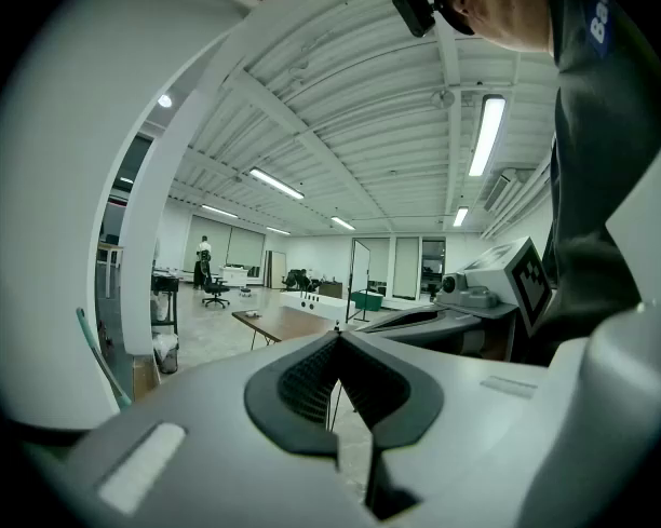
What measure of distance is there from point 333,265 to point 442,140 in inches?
177.77

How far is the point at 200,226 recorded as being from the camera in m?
4.509

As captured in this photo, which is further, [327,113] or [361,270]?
[361,270]

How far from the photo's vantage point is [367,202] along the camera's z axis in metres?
3.344

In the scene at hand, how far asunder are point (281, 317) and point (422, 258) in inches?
186.31

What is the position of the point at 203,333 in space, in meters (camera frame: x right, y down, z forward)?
(-1.875, 1.045, 1.992)

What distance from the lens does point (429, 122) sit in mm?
1269

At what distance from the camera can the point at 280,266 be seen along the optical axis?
5787 millimetres

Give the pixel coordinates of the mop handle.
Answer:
(97,355)

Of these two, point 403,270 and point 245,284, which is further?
point 245,284

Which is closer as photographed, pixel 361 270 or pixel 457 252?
pixel 361 270

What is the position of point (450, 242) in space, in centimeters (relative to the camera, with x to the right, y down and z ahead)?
(365.1, -61.6, 420.1)

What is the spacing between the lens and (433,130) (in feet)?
4.439

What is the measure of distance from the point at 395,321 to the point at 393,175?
2.961 meters

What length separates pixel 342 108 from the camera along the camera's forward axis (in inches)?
52.63

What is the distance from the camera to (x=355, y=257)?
2.638 metres

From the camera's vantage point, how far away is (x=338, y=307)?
8.919 ft

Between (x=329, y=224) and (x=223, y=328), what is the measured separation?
13.193 ft
